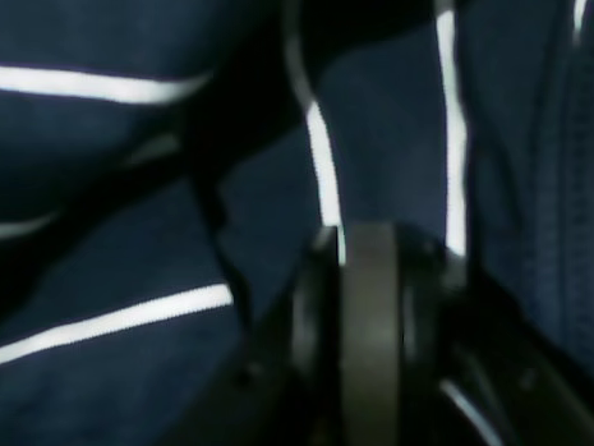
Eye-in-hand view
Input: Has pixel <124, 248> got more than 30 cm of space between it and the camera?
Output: no
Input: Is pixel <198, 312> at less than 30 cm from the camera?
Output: yes
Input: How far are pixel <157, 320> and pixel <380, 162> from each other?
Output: Roughly 5.4 cm in a straight line.
